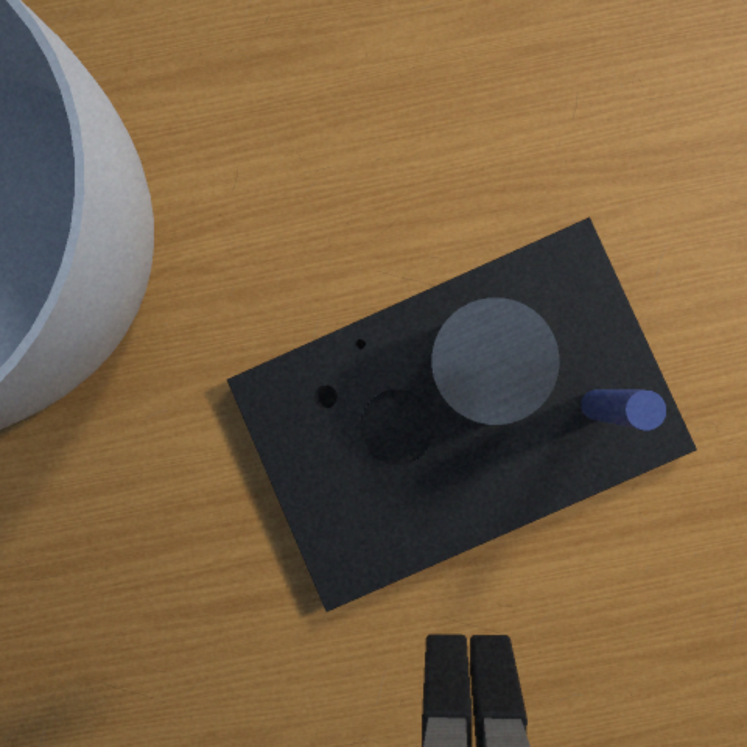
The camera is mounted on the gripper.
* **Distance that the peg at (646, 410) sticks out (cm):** 6.4 cm
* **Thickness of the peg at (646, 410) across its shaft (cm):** 1.4 cm
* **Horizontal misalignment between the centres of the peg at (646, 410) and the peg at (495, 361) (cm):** 5.2 cm
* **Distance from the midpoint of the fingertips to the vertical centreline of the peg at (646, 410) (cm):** 8.4 cm
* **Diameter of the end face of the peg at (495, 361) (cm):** 5.0 cm
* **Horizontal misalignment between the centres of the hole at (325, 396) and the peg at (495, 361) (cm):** 7.6 cm
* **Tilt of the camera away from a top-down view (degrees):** 8°
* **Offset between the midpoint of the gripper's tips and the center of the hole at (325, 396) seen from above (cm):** 8.6 cm
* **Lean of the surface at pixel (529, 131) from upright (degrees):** 90°
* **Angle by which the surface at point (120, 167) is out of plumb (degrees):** 5°
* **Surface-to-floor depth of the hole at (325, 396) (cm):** 0.9 cm
